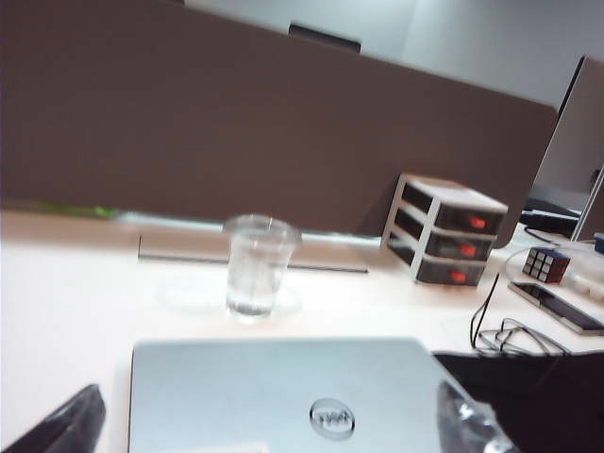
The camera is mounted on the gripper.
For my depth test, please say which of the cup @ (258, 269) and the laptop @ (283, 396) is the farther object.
The cup
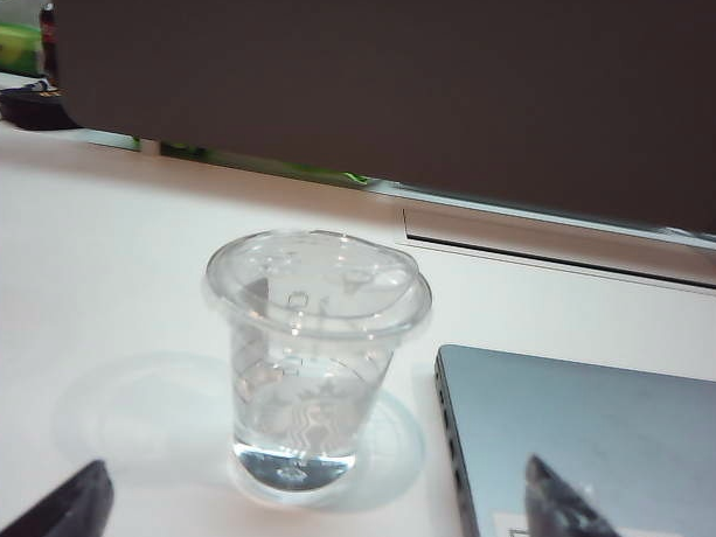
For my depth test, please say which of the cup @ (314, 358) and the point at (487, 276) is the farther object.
The point at (487, 276)
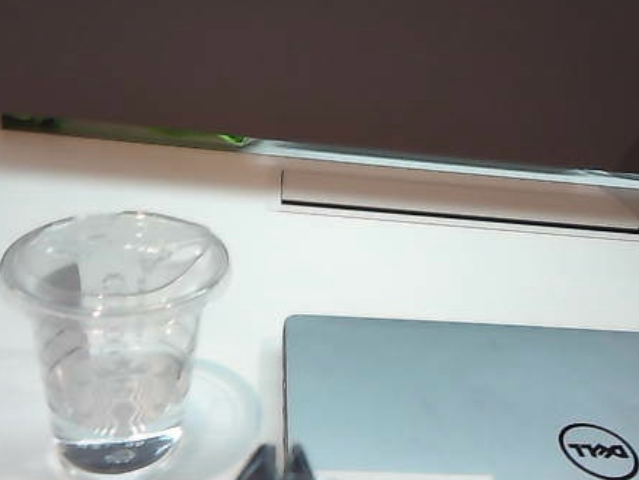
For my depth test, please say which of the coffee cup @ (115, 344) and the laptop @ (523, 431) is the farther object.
The laptop
